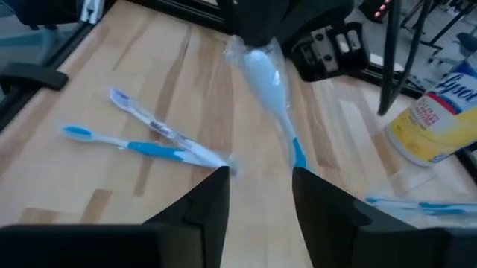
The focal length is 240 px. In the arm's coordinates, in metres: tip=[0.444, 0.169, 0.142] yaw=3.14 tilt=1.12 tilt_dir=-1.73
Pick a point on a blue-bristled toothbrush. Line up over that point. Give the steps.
Blue-bristled toothbrush: pixel (433, 208)
Spot straight below the gripper: (197, 264)
Offset right in the image ≈ 0.226 m
Offset up in the image ≈ 0.051 m
Image right, in the arm's axes = (cos(yaw), sin(yaw)) = (cos(3.14), sin(3.14)) = (-1.000, 0.002)
Image up, in the arm's axes = (-sin(yaw), cos(yaw)) = (-0.002, -1.000)
Move = offset right × image right + offset up × image up = 0.226 × (-1.000, 0.002) + 0.051 × (-0.002, -1.000) = (-0.226, -0.051) m
Goal = tip + move = (0.444, 0.169) + (-0.226, -0.051) = (0.218, 0.118) m
Distance to move = √((-0.226)² + (-0.051)²) = 0.232 m
Lined up before the move (within 0.02 m)? 0.232 ≥ 0.02, so no
